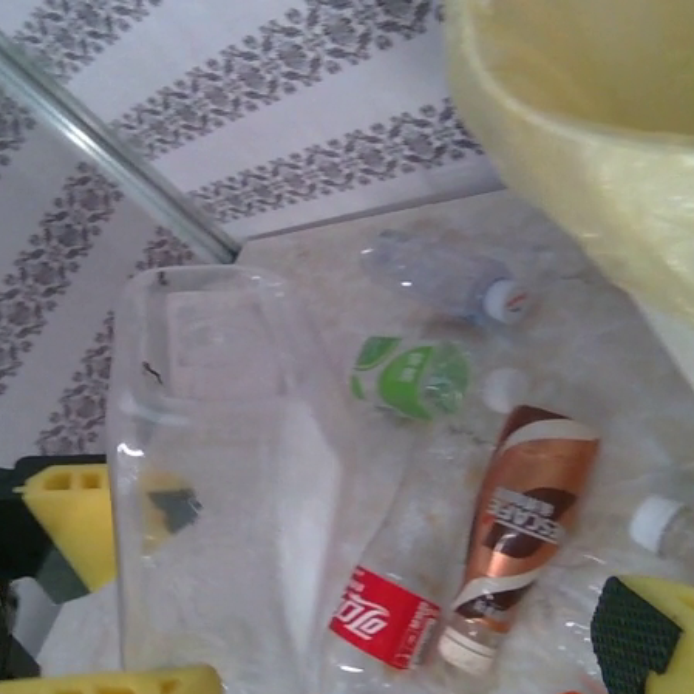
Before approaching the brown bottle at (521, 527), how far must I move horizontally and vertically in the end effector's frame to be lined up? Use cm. The alignment correction needed for the brown bottle at (521, 527) in the gripper's frame is 13.2 cm to the right and 16.1 cm down.
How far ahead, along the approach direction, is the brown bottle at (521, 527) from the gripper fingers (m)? Projected onto the approach axis, the distance from the fingertips to the brown bottle at (521, 527) comes to 0.212 m.
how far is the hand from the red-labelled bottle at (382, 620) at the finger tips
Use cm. From the end effector fingertips to the red-labelled bottle at (382, 620) it is 31.0 cm.
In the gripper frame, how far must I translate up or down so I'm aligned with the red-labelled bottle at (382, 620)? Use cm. The up/down offset of the red-labelled bottle at (382, 620) from the tool axis, in the gripper frame, is 22.7 cm down.
